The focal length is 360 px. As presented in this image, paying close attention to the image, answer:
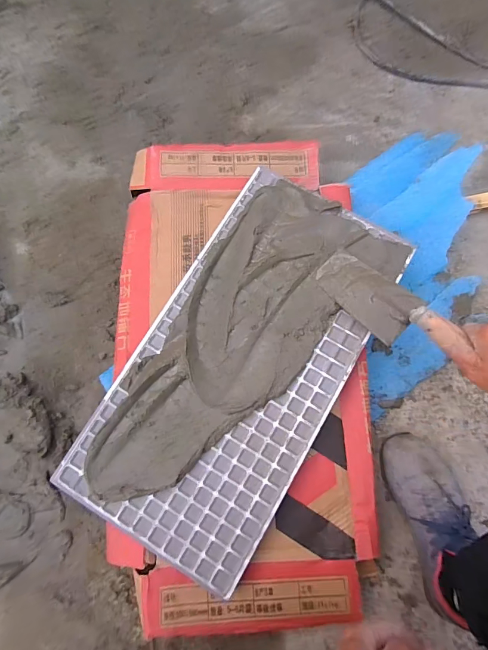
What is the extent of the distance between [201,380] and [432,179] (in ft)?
1.749

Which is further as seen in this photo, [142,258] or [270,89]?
[270,89]

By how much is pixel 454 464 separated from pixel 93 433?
1.920 ft

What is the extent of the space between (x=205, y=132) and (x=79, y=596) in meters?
0.865

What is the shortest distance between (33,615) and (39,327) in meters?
0.460

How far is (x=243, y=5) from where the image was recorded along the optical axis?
814mm

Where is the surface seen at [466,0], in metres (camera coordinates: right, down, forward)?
(0.478, -0.697, 0.784)

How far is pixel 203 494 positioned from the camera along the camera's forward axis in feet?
1.701

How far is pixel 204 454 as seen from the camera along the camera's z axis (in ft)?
1.735

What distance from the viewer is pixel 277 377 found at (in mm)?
543

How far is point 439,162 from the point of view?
25.22 inches

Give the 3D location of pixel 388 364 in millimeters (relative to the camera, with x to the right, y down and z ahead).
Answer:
(251, 68, 635)

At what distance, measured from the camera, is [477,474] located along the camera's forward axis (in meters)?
0.611

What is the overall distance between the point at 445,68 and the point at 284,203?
52.2 cm

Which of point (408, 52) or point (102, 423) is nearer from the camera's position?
point (102, 423)

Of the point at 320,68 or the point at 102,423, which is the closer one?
the point at 102,423

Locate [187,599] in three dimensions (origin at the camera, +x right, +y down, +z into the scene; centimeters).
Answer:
(-8.0, 38.7, 51.5)

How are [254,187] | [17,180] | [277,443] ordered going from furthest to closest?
1. [17,180]
2. [254,187]
3. [277,443]

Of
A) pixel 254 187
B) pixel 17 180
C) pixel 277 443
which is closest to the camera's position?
pixel 277 443

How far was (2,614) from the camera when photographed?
0.562m

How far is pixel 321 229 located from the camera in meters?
0.598

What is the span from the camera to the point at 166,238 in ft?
2.094

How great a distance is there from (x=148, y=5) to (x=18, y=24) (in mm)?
281
